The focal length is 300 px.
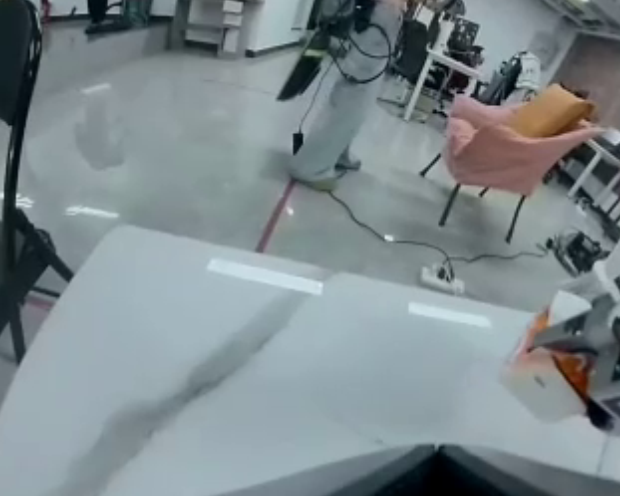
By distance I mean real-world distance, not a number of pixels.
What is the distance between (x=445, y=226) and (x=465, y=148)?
0.431 m

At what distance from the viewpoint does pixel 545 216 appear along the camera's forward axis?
203.2 cm

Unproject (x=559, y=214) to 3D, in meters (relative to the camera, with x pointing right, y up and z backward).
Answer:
(2.260, 0.414, -2.175)

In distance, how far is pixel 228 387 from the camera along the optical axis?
34.9 cm

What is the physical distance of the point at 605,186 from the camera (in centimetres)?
259.9

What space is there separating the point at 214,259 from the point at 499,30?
6006 mm

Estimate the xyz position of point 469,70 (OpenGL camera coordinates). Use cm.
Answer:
(134.6, 176.2, -242.9)

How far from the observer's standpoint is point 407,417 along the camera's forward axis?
0.332 meters

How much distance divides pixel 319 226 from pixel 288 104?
1.641 metres

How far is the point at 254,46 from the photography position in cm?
361.7

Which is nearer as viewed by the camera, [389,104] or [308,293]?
[308,293]

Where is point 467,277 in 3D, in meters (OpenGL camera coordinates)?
(0.693, -0.124, -1.215)

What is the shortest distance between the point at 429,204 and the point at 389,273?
733 mm

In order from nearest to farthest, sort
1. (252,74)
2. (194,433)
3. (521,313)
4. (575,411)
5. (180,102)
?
(575,411) < (194,433) < (521,313) < (180,102) < (252,74)

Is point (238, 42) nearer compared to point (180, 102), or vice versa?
point (180, 102)

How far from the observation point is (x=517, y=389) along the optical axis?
0.804ft

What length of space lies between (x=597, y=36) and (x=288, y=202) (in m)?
6.209

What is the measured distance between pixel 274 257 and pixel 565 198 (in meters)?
3.661

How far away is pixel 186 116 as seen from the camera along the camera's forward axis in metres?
2.035

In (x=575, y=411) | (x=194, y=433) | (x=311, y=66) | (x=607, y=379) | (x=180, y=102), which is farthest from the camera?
(x=180, y=102)

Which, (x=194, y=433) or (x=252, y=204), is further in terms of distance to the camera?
(x=252, y=204)

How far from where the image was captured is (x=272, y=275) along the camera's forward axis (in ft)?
1.609

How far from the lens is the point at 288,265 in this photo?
0.511m
